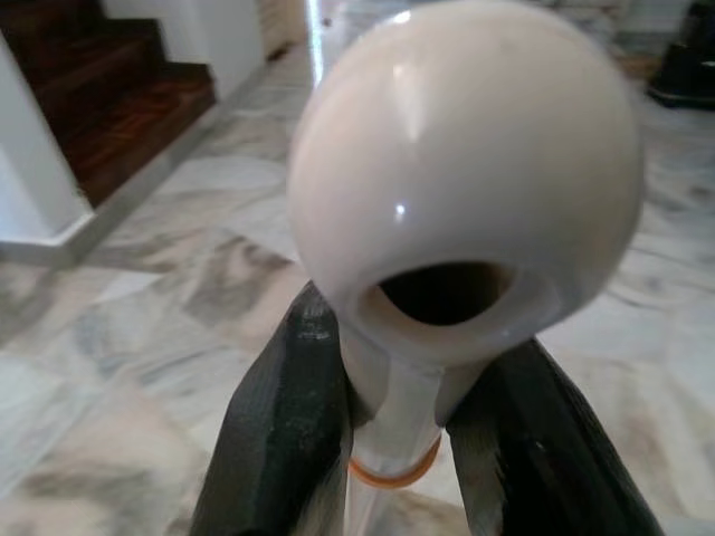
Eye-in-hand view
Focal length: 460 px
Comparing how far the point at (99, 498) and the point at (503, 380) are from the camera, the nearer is the point at (503, 380).
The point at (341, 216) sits 60 mm from the camera.
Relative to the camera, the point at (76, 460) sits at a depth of 878 mm.
